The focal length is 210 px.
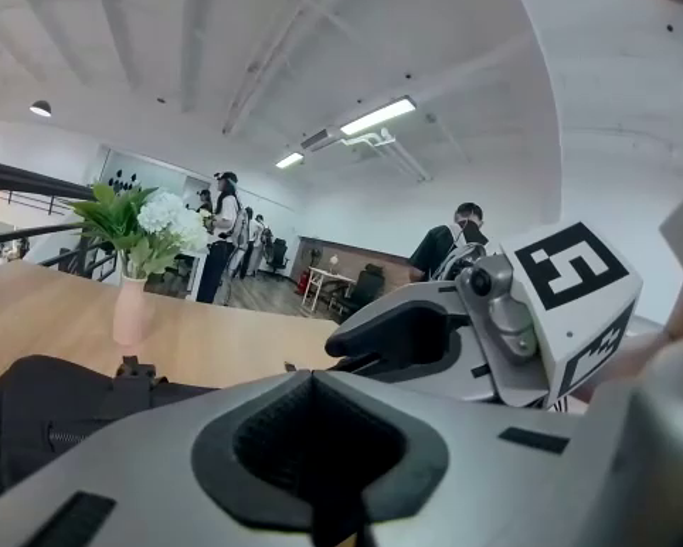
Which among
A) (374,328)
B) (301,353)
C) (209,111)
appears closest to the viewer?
(374,328)

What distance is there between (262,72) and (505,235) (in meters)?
4.02

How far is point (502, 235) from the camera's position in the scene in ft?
8.34

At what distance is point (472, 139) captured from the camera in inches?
107.50

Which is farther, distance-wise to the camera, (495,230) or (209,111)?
(209,111)

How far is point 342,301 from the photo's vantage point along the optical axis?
3970 millimetres

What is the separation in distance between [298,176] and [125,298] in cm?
591.8

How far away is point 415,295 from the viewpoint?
171 mm

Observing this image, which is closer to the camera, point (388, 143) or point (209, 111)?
point (388, 143)

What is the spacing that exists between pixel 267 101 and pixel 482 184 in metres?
3.85

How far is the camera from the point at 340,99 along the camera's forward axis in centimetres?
278.0

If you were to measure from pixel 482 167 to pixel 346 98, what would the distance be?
2276mm

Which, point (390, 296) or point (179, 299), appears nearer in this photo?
point (390, 296)

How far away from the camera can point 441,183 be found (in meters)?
3.23

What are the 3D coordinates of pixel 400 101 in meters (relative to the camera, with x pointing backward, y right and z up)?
(-1.921, 0.693, 1.831)

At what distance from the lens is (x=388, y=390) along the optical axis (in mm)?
83

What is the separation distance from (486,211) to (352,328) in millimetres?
3380

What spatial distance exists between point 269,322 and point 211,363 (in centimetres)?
31.8

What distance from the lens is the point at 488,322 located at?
12.0 centimetres

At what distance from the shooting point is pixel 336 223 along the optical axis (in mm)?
4762

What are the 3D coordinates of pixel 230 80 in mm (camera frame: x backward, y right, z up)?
(-2594, -1805, 3411)

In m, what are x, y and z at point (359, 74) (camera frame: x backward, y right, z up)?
(-2.203, 0.331, 2.600)

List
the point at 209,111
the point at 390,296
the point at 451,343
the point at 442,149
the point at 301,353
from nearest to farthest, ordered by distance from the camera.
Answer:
the point at 451,343, the point at 390,296, the point at 301,353, the point at 442,149, the point at 209,111
